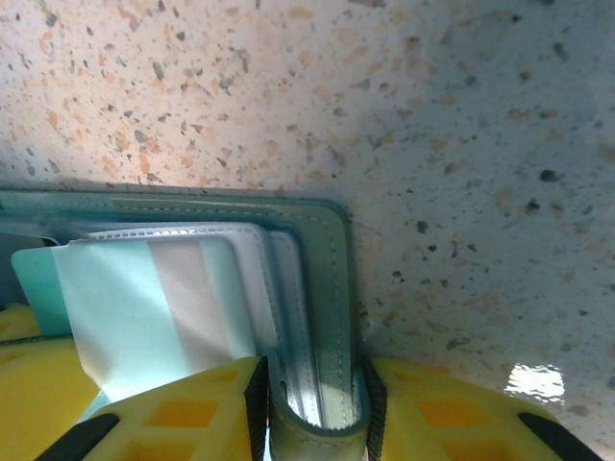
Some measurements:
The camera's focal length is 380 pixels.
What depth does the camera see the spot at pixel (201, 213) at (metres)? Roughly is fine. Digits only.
0.08
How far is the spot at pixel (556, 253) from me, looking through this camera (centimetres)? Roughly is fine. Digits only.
6
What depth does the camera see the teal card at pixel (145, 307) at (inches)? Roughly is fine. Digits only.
4
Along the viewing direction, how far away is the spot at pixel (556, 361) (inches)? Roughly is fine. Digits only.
3
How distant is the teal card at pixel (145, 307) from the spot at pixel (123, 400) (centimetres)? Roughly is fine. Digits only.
3
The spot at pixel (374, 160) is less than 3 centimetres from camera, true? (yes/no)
no
